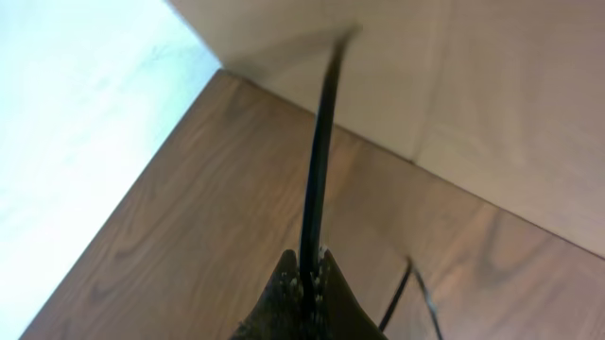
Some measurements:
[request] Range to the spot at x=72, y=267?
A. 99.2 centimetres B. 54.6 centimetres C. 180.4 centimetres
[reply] B
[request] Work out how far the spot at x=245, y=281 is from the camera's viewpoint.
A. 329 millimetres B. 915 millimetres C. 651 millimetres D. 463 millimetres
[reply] D
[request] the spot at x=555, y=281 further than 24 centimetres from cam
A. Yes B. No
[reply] A
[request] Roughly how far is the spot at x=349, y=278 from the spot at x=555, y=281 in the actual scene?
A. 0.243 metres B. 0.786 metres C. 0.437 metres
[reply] A
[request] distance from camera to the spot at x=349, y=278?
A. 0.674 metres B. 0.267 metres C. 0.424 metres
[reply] C
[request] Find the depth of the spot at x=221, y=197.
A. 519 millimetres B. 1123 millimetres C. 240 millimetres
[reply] A
